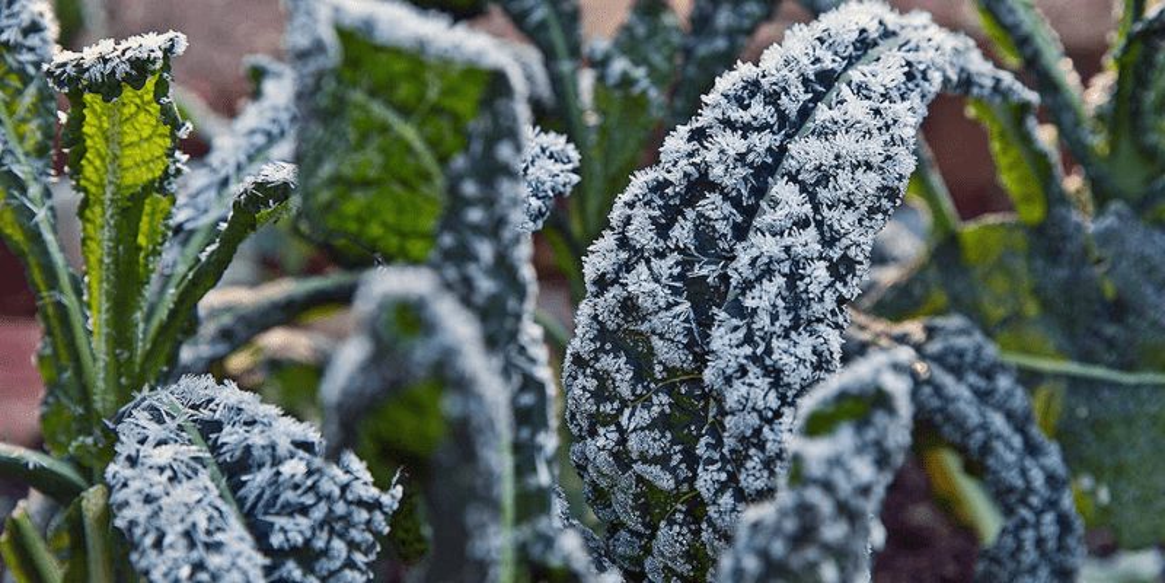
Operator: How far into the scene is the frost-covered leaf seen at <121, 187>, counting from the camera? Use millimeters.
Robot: The frost-covered leaf seen at <121, 187> sits about 625 millimeters away.
